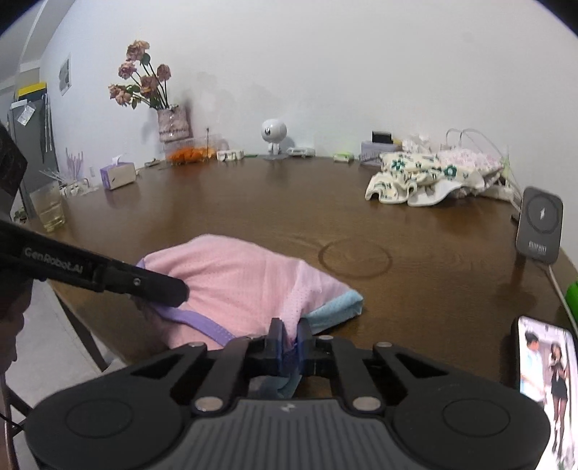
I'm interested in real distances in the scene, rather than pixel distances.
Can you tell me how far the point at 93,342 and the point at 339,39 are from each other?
4.792 ft

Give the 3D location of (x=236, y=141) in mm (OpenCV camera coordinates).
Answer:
(-208, -465, 955)

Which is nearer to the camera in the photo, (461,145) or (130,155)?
(461,145)

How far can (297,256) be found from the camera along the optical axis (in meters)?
0.288

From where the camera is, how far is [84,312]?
21.8 cm

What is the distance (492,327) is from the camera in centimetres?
17.5

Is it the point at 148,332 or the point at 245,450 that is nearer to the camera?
the point at 245,450

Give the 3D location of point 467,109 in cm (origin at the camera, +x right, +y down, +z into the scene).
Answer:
(48.6, -41.9, 53.2)

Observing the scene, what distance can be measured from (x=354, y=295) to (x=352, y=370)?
11.2 centimetres

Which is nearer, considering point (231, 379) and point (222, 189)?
point (231, 379)

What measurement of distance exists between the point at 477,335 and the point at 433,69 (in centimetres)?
72.8

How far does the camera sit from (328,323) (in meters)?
0.168

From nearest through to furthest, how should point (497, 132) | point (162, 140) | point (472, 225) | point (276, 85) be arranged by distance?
point (472, 225) < point (497, 132) < point (276, 85) < point (162, 140)

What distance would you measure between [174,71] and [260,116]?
53.2 centimetres

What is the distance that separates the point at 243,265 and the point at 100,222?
45.7 centimetres

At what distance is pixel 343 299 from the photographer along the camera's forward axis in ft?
0.561

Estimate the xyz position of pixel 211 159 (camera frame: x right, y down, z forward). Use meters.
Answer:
(-0.287, -0.373, 0.904)

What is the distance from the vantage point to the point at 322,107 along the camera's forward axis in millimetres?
749

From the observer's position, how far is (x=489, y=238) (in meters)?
0.304

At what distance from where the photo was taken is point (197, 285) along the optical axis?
16.5cm

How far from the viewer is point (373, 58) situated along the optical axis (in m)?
0.587

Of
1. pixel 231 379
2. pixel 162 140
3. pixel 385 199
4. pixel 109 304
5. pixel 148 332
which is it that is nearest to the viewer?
pixel 231 379

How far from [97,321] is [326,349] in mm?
229
